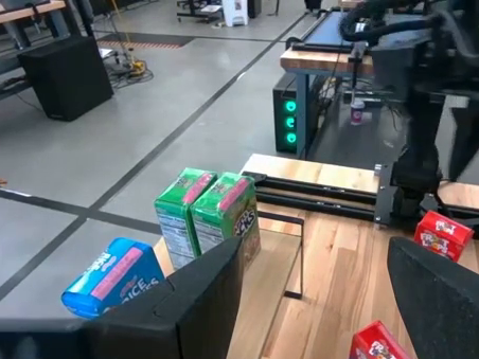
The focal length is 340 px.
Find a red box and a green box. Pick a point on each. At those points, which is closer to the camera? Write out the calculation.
Red box: at (443, 236), depth: about 53.0 cm
Green box: at (175, 201), depth: about 37.0 cm
Depths: 37.0 < 53.0
Closer to the camera: green box
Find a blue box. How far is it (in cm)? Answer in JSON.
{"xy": [123, 273], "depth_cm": 29.5}
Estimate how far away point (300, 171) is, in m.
0.872
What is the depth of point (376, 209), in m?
0.724
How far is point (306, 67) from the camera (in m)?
1.631
